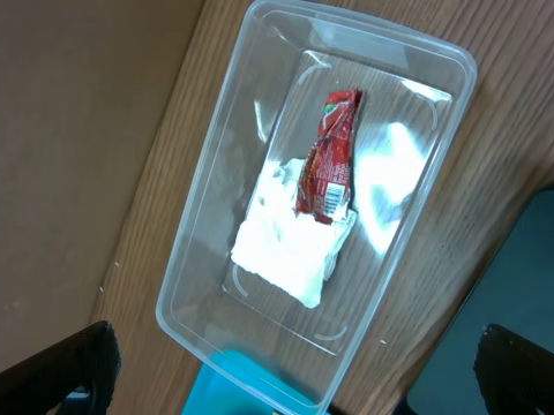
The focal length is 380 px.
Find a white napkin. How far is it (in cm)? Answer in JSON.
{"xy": [287, 246], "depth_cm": 40.2}
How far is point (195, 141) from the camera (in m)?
0.449
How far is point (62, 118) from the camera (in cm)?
35.5
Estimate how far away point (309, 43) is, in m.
0.366
